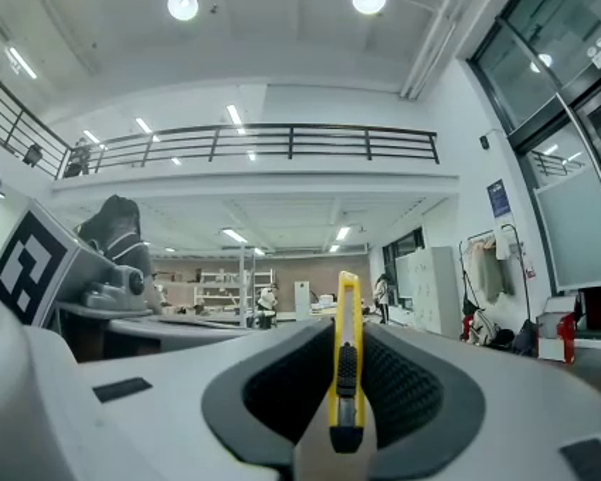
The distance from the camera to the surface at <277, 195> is 10 feet.
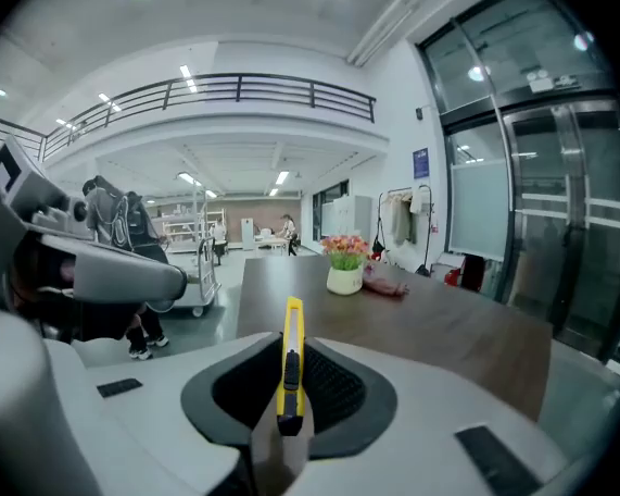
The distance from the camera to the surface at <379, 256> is 9 feet.
